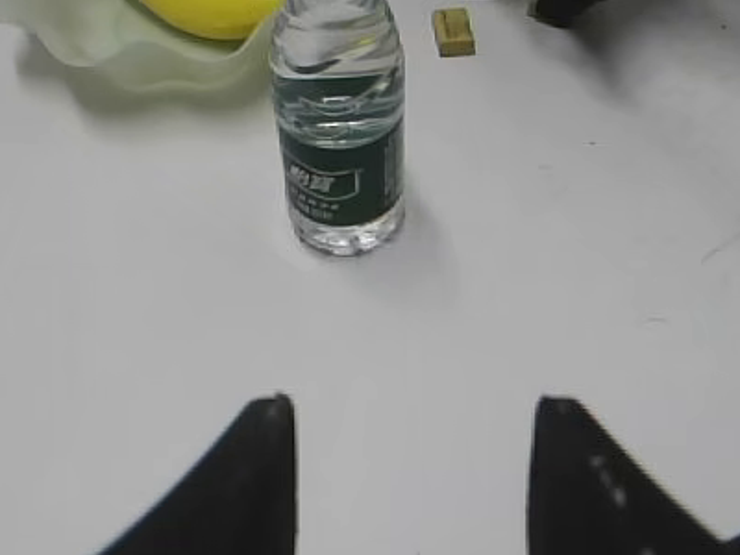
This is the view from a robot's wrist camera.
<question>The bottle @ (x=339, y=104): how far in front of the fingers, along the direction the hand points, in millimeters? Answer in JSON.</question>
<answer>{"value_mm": 266}</answer>
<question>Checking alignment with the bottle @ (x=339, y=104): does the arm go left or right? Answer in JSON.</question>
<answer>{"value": "left"}</answer>
